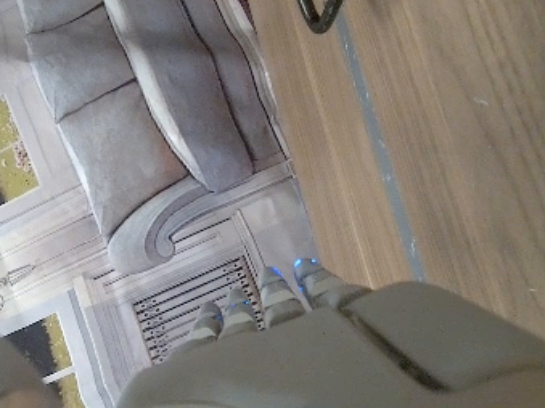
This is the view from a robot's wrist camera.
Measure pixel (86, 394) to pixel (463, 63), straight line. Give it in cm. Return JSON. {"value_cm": 54.1}
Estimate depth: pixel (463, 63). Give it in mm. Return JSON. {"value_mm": 203}
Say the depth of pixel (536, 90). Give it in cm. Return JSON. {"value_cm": 17.1}
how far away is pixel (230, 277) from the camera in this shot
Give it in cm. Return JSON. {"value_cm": 52.9}
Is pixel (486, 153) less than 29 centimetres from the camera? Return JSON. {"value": true}
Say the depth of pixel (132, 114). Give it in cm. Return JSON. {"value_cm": 52.8}
